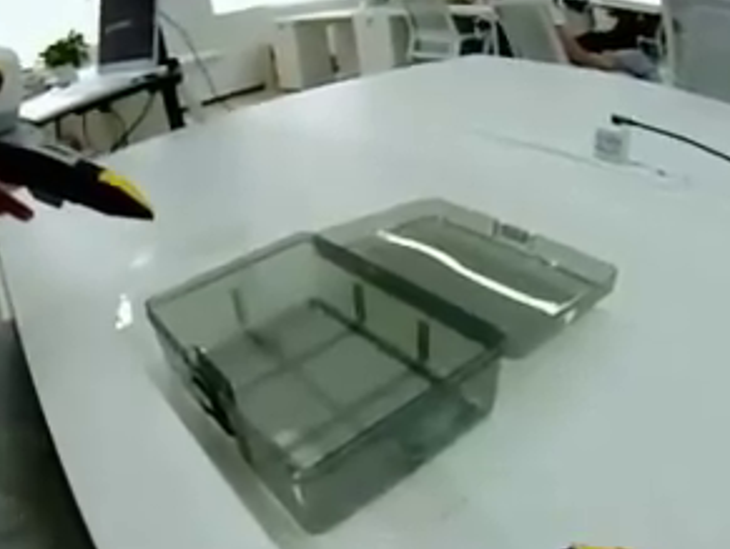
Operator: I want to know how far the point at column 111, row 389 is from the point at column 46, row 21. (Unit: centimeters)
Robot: roughly 496.7cm
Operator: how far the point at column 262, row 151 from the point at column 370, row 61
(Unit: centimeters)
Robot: roughly 370.5cm
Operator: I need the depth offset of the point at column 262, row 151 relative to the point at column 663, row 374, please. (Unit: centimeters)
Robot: roughly 41.8cm
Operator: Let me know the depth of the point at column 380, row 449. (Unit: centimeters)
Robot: roughly 19.6cm
